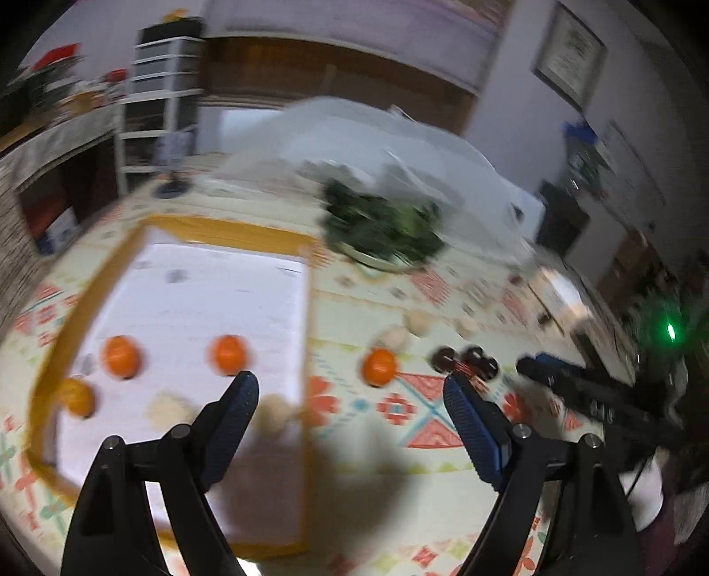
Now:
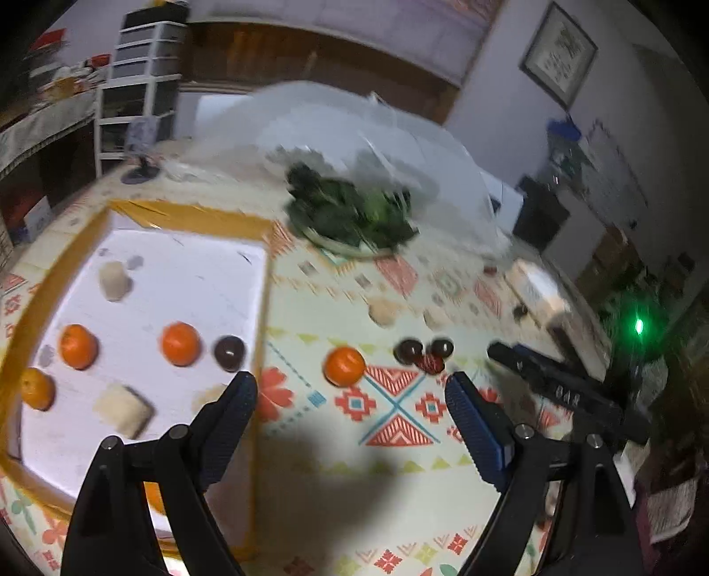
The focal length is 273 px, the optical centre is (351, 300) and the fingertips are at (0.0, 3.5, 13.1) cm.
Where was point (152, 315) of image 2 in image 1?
[198, 326]
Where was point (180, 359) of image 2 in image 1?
[231, 369]
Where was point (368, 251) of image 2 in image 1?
[401, 263]
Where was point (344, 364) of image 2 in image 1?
[381, 370]
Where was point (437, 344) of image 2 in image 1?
[470, 352]
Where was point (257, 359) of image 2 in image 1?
[304, 369]
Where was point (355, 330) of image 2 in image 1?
[393, 340]
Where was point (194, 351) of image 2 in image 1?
[244, 361]
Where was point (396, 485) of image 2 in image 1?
[432, 484]
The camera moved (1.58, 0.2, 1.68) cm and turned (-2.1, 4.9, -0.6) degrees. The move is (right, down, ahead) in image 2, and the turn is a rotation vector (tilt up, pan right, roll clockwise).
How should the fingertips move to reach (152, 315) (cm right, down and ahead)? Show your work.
In image 1: (198, 326)
Lens distortion: too large to triangulate
Estimated depth ≈ 20.1 cm
Right of the camera ≈ -18.3 cm
Down from the camera ≈ 1.3 cm
Offset = (right, down, depth) - fingertips = (-18.3, 1.3, 20.1) - (0.0, 3.5, 13.1) = (-18.3, -2.2, 7.0) cm
Is that point where the fingertips would close? no
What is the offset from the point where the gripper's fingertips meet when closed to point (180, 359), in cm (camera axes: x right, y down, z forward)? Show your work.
In image 1: (231, 369)
Lens distortion: too large to triangulate
Estimated depth ≈ 17.4 cm
Right of the camera ≈ -13.0 cm
Down from the camera ≈ 4.5 cm
Offset = (right, down, depth) - fingertips = (-13.0, 4.5, 17.4) - (0.0, 3.5, 13.1) = (-13.0, 1.0, 4.3) cm
Is that point where the fingertips would close? no
